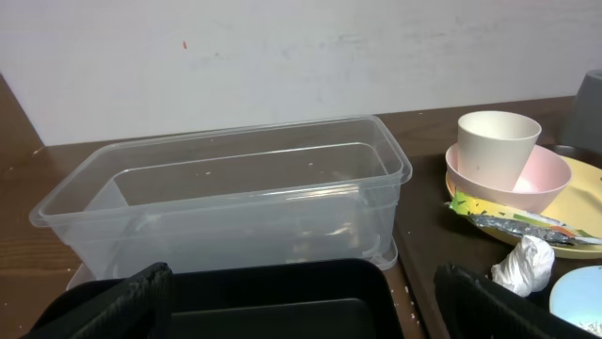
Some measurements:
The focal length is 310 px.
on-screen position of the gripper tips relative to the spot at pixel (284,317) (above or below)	above
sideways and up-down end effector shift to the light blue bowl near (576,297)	201 mm to the right, then 109 mm down
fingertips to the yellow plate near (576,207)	377 mm
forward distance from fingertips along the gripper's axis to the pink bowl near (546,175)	221 mm
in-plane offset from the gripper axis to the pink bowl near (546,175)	263 mm to the right, then 77 mm down
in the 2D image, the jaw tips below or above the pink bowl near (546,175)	below
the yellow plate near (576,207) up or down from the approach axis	down
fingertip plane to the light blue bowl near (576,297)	89 mm
